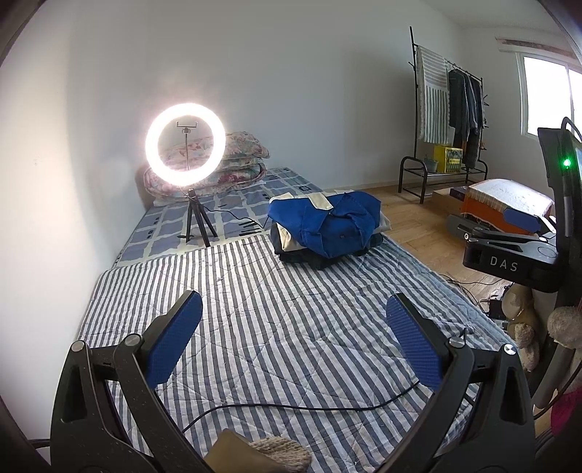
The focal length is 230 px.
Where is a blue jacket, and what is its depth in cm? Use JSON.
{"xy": [340, 230], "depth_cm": 60.7}
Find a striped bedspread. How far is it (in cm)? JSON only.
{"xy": [291, 334], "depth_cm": 41.8}
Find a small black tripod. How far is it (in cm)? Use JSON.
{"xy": [195, 206], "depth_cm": 71.3}
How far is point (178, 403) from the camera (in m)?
0.26
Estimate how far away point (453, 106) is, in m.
1.62
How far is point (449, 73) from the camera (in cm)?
148.8
